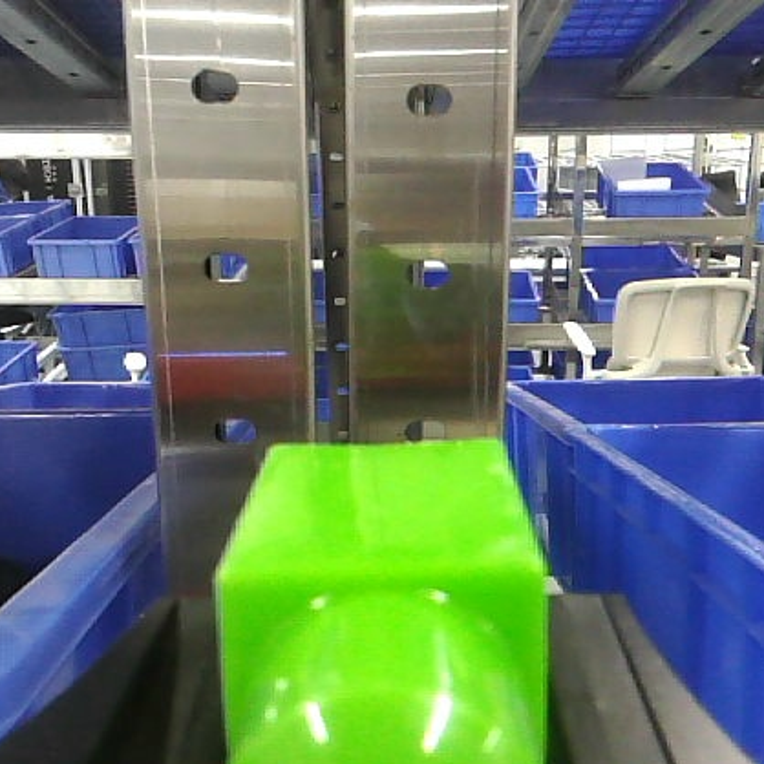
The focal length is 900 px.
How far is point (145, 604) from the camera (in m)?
0.335
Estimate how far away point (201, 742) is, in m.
0.094
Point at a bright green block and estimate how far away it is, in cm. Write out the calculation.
Position in the image: (381, 585)
Opposite edges: (222, 657), (547, 657)
Apparent size = 547 − 222 = 325 px
Physical size ≈ 3.1 cm
Depth = focal length × physical size ÷ apparent size = 900 × 3.1 ÷ 325 = 8.6 cm
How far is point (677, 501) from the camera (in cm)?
38.9
